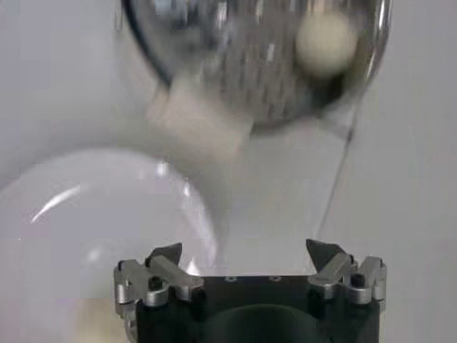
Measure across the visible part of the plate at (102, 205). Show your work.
Actual size ≈ 18.8 cm
Edge pixels: (28, 171), (98, 298)
Size in the image = √((98 − 28)² + (298 − 171)²) = 145 px
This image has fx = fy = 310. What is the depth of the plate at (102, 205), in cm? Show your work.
Depth = focal length × actual size ÷ size in the image = 310 × 18.8 ÷ 145 = 40.2 cm
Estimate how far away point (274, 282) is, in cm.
16.2
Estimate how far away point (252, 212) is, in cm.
51.9
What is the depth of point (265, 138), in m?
0.530
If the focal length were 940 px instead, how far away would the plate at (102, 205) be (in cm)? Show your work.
Depth = focal length × actual size ÷ size in the image = 940 × 18.8 ÷ 145 = 121.9 cm
